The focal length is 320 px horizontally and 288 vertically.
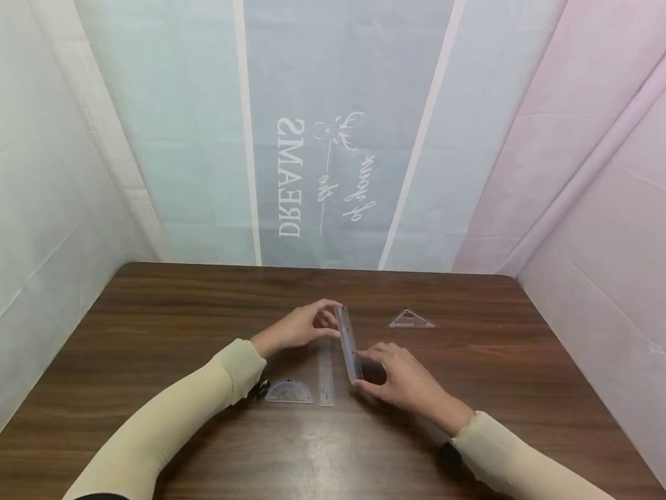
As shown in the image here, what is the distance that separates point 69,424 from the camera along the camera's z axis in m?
0.475

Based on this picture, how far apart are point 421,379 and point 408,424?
0.111 metres

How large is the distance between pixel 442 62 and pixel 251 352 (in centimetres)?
58.1

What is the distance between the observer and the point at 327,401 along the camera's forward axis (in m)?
0.548

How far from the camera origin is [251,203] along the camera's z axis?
662mm

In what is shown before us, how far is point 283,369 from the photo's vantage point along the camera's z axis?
0.598 meters

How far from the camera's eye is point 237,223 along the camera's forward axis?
694mm

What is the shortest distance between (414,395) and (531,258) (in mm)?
537

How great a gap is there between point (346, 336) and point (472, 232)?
39.7cm

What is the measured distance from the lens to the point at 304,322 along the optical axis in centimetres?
55.6

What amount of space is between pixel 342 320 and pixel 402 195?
309 mm

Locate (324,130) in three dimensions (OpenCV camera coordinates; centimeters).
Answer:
(-1.6, -23.9, 57.6)

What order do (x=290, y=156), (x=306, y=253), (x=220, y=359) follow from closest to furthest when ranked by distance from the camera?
1. (x=220, y=359)
2. (x=290, y=156)
3. (x=306, y=253)

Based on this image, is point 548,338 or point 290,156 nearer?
point 290,156

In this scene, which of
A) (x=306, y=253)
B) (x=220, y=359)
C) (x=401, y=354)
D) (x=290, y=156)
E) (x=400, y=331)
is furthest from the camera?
(x=306, y=253)

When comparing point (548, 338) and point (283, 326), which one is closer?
point (283, 326)

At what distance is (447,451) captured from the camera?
513 mm

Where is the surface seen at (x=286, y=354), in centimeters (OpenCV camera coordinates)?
(-9.3, 23.1, 63.5)

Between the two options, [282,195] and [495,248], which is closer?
[282,195]

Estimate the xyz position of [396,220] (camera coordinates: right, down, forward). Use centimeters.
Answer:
(13.8, -7.3, 72.3)

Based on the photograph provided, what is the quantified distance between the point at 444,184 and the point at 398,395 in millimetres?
444

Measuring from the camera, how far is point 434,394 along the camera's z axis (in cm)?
48.0

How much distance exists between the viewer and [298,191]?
0.654 m
